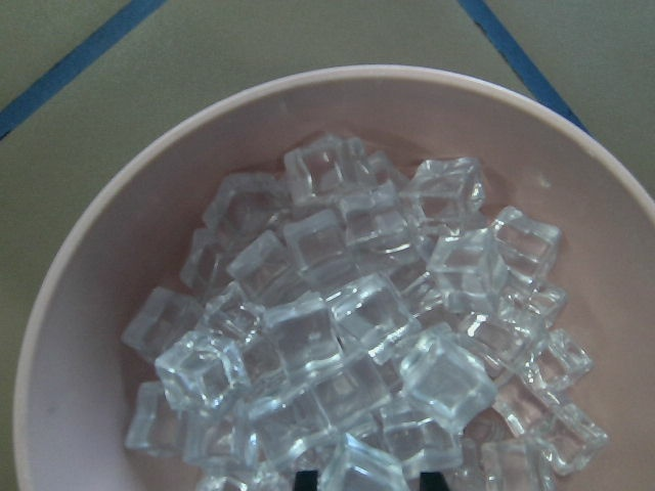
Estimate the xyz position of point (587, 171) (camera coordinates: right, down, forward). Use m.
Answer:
(0.078, -0.022, 0.142)

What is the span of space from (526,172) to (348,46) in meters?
0.110

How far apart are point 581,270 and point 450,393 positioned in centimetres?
6.9

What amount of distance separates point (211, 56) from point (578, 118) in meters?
0.180

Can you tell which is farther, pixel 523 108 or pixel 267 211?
pixel 267 211

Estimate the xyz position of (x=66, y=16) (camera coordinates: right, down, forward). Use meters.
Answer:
(-0.122, -0.105, 0.218)

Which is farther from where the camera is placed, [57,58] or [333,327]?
[57,58]

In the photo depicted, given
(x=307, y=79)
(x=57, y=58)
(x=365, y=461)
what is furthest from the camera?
(x=57, y=58)

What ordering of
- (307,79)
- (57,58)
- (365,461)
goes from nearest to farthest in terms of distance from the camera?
(307,79) < (365,461) < (57,58)

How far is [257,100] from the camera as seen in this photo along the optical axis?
0.130 meters

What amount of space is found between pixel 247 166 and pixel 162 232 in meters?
0.037

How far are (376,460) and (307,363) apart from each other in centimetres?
4.0

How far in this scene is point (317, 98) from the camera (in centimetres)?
13.8

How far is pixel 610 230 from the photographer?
6.03 inches

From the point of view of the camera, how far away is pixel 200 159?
14.4cm

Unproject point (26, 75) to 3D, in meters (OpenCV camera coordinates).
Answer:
(-0.140, -0.078, 0.218)

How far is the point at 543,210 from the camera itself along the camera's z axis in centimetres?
17.3

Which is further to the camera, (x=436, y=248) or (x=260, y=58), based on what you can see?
(x=260, y=58)

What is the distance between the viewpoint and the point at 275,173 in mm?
173

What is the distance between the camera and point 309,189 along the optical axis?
0.557 ft

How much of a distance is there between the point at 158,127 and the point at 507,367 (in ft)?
0.606

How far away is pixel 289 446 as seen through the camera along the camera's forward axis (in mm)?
170

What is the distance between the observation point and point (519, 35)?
229 millimetres
